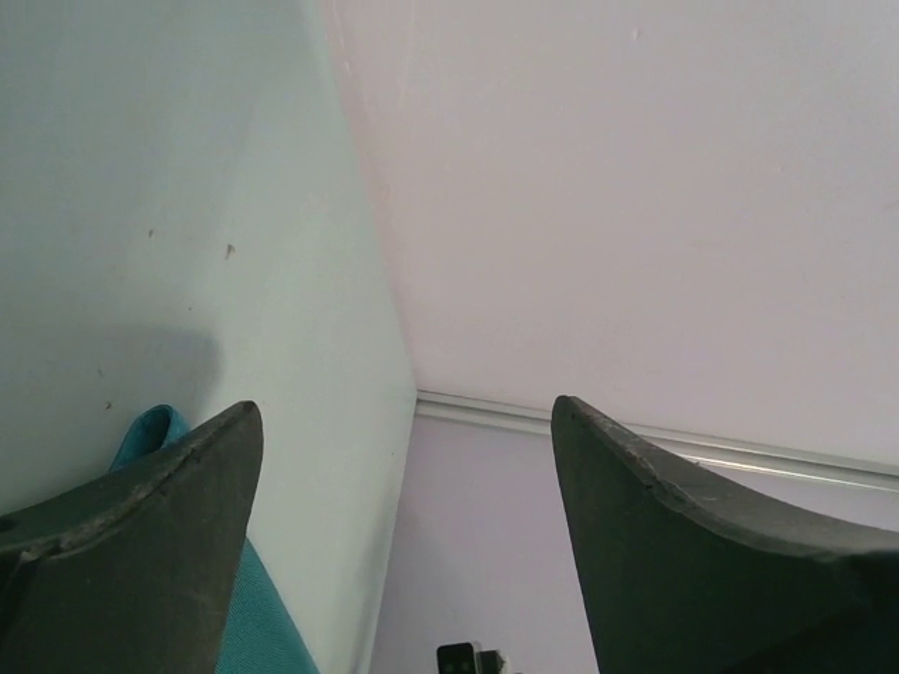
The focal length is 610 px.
> Would you say the cloth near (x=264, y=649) is less than 60 mm from the gripper's fingertips?
No.
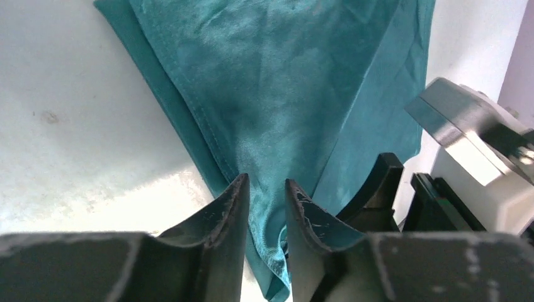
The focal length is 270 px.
> Would you say the fabric near (x=284, y=78) is less than 46 mm from the gripper's fingertips?
No.
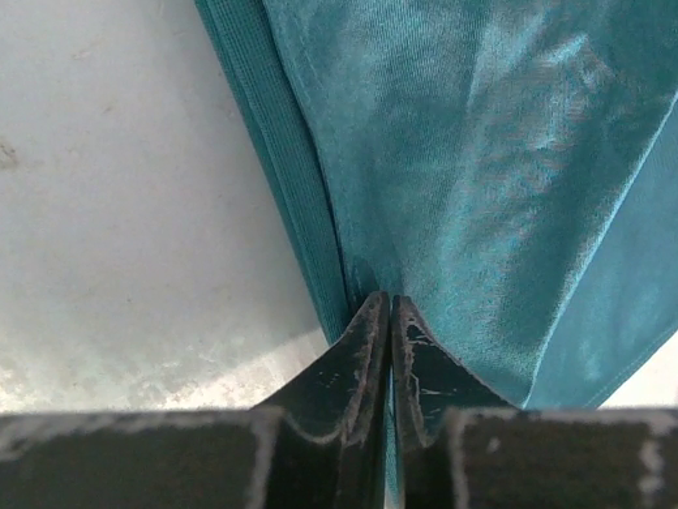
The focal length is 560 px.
> Would you say the fabric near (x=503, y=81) is less than 100 mm from the gripper's fingertips?
Yes.
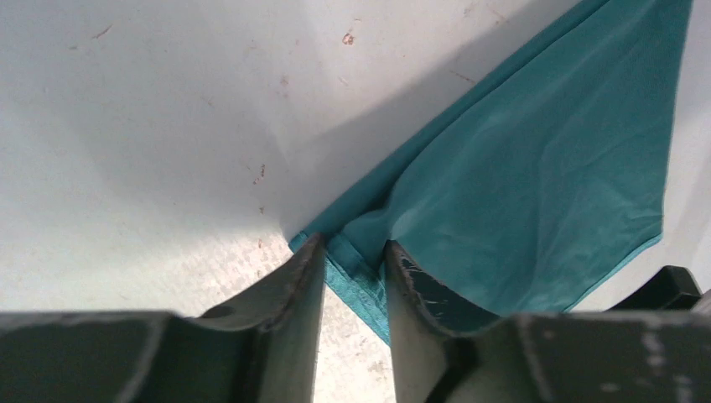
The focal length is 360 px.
> Would you say the cloth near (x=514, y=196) is less than 60 mm from the gripper's fingertips?
No.
